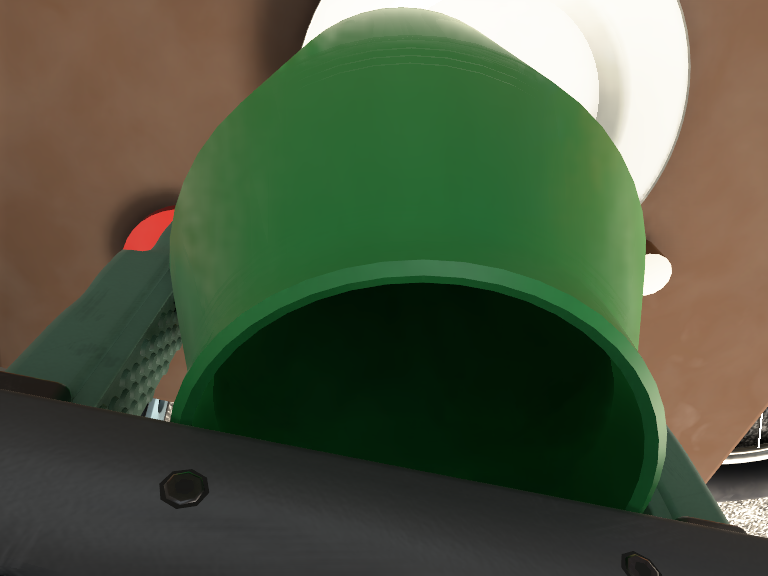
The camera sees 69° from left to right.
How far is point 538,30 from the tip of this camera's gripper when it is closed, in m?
0.196

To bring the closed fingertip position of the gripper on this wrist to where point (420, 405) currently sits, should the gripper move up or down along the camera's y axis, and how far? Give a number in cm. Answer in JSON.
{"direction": "down", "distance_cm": 3.1}

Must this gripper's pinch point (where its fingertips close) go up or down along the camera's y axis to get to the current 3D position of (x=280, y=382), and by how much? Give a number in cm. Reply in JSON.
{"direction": "down", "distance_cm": 2.4}

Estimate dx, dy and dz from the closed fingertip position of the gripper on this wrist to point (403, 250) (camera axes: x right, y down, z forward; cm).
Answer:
(0.3, -0.2, -9.6)

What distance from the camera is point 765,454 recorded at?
1385mm

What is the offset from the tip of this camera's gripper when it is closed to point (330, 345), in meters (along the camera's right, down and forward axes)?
(-0.014, 0.018, 0.005)

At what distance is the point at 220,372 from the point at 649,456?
0.263ft

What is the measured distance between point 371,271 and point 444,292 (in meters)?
0.135

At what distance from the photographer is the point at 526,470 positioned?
0.102 m

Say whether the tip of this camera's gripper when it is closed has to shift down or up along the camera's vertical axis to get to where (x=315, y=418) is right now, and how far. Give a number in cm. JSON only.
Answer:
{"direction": "down", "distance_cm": 3.2}

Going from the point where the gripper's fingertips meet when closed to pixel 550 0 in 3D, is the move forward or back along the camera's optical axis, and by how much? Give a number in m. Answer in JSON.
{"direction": "forward", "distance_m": 0.120}

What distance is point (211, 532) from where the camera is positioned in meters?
0.053

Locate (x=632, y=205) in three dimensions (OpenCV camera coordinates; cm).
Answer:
(4.0, -1.3, 9.1)

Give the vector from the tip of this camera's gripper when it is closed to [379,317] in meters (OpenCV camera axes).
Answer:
(-0.001, 0.011, 0.026)

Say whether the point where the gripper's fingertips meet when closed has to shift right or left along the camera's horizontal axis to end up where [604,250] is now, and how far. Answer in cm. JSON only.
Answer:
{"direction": "right", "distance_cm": 3.0}

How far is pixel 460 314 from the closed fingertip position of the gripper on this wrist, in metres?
0.033

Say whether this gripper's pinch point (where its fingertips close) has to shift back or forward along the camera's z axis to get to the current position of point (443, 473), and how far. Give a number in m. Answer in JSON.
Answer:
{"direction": "back", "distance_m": 0.036}

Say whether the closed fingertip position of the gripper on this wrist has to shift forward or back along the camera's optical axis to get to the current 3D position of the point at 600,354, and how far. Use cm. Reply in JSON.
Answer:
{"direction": "back", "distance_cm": 3.9}

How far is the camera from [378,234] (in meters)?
0.060

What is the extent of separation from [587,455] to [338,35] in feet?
0.301
